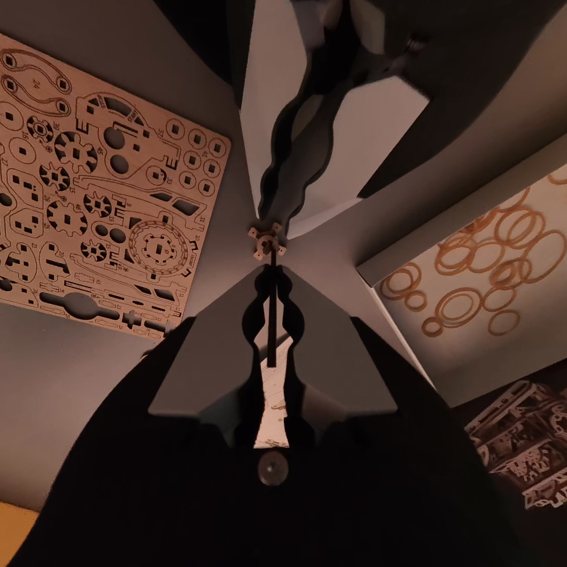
is the thin dark rod at (272, 315) more distant from the lens than the white box at (467, 210)
(Y/N) N
Of the laser-cut wooden parts sheet at (87, 199) and pixel (292, 84), which lies nearer to the camera? Pixel (292, 84)
What's the camera depth reading for the hub at (266, 242)? Round it. Approx. 18 centimeters
How far does the camera sit from pixel (446, 322)? Round it. Approx. 24 centimeters
From the camera, how far is pixel (215, 359)? Round it. Approx. 8 centimeters
Check if pixel (526, 180) is closer to camera than pixel (393, 294). (Y/N) Y
In the actual world, the white box at (467, 210) is how far from the laser-cut wooden parts sheet at (87, 199)? Round it. Approx. 24 centimeters
Which sits in front relative to the camera, pixel (23, 30) or pixel (221, 375)? Pixel (221, 375)
